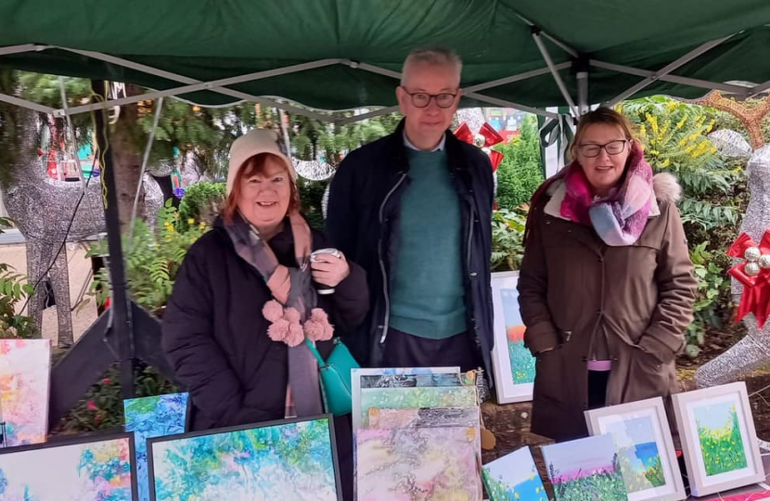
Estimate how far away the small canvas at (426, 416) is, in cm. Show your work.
Opposite edges: (365, 418), (478, 418)
Actual size ≈ 28.6 cm
Apparent size = 478 − 365 = 113 px
Focal length ≈ 590 px
Distance from the camera = focal length × actual size / apparent size = 590 × 28.6 / 113 = 149.3 cm
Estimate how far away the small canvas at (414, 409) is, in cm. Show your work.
Opposite edges: (353, 409), (478, 405)
Actual size ≈ 32.1 cm
Apparent size = √((478 − 353)² + (409 − 405)²) = 125 px
Distance from the camera = focal length × actual size / apparent size = 590 × 32.1 / 125 = 151.5 cm
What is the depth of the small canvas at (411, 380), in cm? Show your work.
Opposite edges: (361, 380), (475, 380)
Actual size ≈ 29.5 cm
Apparent size = 475 − 361 = 114 px
Distance from the camera = focal length × actual size / apparent size = 590 × 29.5 / 114 = 152.7 cm
